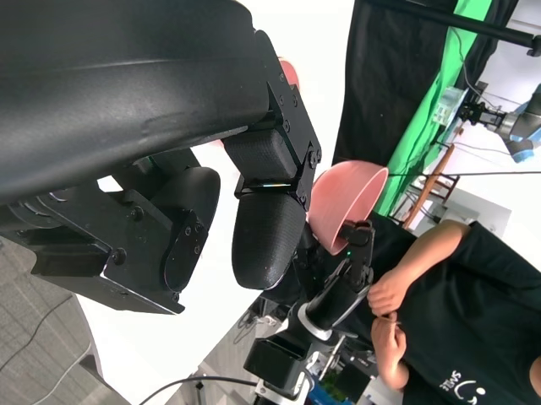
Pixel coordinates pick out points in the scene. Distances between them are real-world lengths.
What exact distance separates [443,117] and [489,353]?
2.110ft

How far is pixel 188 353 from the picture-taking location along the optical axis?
0.630 meters

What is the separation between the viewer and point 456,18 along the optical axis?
2.267ft

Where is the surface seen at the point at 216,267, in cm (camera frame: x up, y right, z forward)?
(-10.8, -9.8, 56.3)

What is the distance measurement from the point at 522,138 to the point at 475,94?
0.738ft

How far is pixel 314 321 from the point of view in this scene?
369 millimetres

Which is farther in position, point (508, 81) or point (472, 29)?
point (508, 81)

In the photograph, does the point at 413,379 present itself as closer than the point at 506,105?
Yes

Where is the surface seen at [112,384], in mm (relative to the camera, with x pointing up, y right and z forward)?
(-252, -225, 459)

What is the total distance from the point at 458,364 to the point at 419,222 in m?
0.845

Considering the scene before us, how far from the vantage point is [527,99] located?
5.213 feet

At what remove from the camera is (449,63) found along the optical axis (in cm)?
83.7

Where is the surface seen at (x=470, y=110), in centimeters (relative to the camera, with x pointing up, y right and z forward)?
(33.3, 70.7, 120.3)

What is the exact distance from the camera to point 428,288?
2.711 feet

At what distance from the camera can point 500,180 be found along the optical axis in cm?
176.6

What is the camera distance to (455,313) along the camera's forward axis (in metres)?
0.791

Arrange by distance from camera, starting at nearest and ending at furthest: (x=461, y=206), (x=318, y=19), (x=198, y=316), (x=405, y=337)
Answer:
(x=318, y=19), (x=198, y=316), (x=405, y=337), (x=461, y=206)

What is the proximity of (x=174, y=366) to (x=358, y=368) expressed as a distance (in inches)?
110.99

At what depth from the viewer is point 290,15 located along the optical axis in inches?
16.03

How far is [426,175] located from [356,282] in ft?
3.261

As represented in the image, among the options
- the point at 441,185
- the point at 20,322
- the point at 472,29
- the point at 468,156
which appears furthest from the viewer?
the point at 468,156

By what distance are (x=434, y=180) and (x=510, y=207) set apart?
3.016 feet

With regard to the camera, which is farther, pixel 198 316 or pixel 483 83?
pixel 483 83
